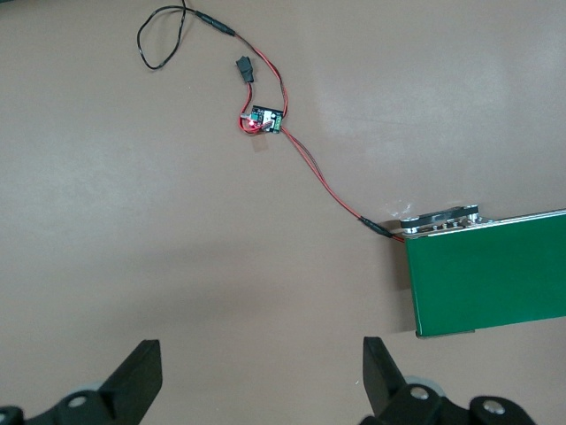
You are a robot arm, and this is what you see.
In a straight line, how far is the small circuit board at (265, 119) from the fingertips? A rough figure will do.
It measures 0.43 m.
